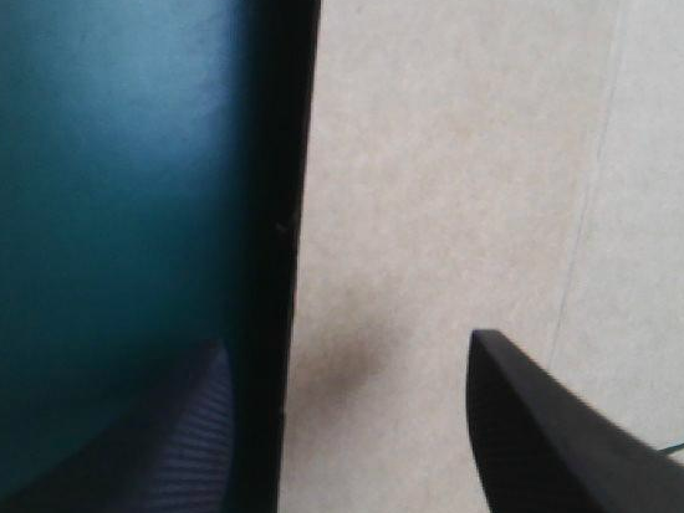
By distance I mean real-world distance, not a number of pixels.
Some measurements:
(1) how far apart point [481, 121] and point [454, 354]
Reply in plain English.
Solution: The segment joining point [481, 121] and point [454, 354] has a length of 6.3 centimetres.
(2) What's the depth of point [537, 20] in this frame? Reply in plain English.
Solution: From the look of it, point [537, 20] is 14.5 centimetres from the camera.
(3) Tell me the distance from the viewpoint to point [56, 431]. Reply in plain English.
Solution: In camera coordinates, point [56, 431] has a depth of 13.2 centimetres.
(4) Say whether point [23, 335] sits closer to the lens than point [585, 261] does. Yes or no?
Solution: yes
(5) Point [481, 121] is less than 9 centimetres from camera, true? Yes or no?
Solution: no
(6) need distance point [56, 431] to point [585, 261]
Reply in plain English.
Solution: Straight-line distance, point [56, 431] to point [585, 261]: 15.6 centimetres.
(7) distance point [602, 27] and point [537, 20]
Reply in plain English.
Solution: Point [537, 20] lies at a distance from point [602, 27] of about 2.5 centimetres.
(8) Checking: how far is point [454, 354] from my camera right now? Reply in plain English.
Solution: The estimated depth of point [454, 354] from the camera is 16.8 centimetres.
